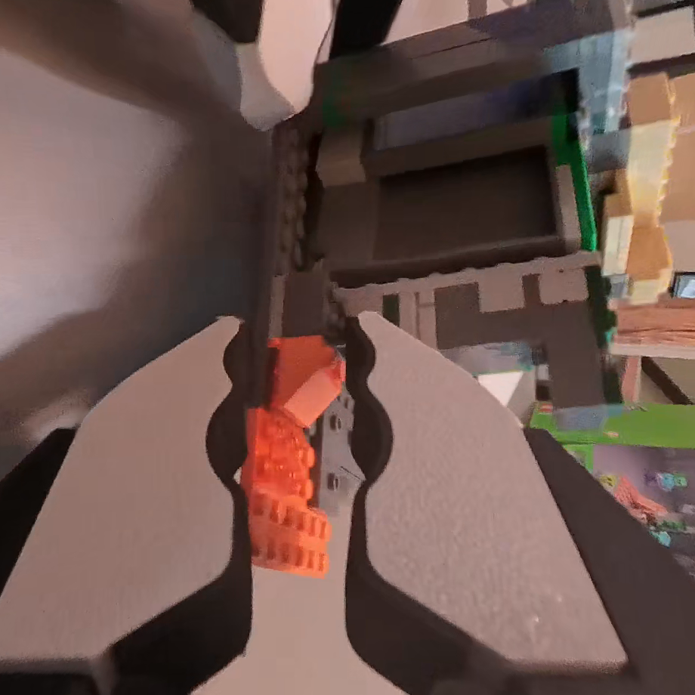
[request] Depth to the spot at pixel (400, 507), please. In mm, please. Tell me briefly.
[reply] About 81 mm.
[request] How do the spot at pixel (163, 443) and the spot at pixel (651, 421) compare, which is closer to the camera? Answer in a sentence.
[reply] I'd say the spot at pixel (163, 443).
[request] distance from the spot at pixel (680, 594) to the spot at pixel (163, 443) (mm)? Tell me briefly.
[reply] Close to 69 mm.
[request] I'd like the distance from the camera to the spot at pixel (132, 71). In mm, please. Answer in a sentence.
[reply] The camera is 137 mm from the spot at pixel (132, 71).
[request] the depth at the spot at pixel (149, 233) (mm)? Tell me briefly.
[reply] 142 mm.
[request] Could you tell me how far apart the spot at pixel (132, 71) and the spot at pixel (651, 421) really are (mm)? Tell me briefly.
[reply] 532 mm
